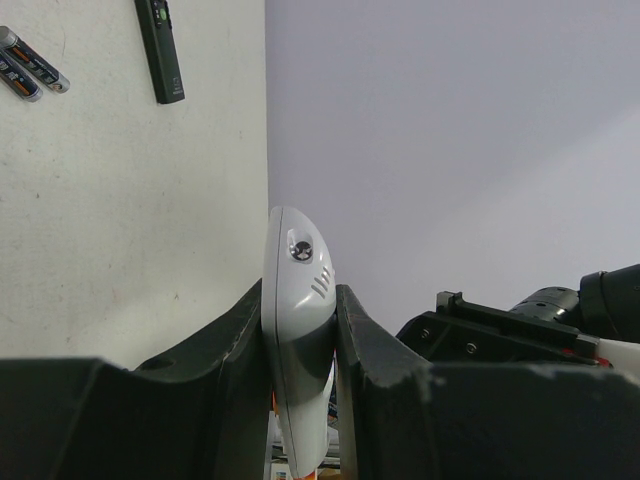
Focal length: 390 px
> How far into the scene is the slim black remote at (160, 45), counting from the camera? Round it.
0.34m
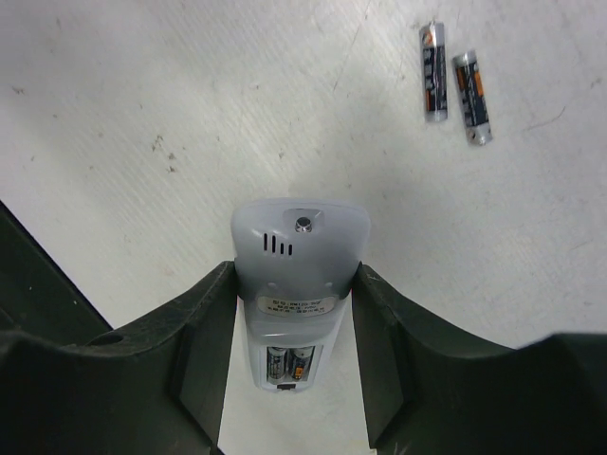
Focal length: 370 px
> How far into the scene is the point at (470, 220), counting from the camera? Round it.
0.20m
